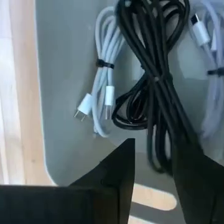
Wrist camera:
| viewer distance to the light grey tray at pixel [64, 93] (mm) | 157 |
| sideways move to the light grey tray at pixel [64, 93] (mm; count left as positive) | +65 |
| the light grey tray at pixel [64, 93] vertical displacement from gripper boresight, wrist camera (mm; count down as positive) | -16 |
